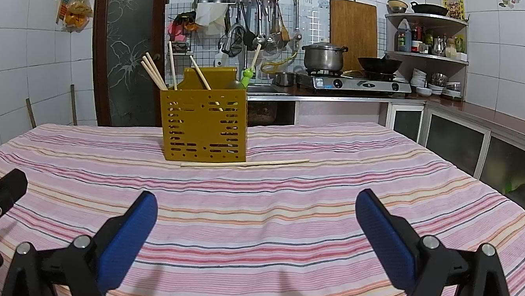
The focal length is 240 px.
Planning a pinch grasp: is the pot at (320, 56) narrower than the 0.4 meters finger gap? (yes/no)
=> Yes
Looking at this photo, what's the depth of the gas stove at (316, 82) (meters)?
=> From the viewpoint of this photo, the gas stove at (316, 82) is 1.26 meters away.
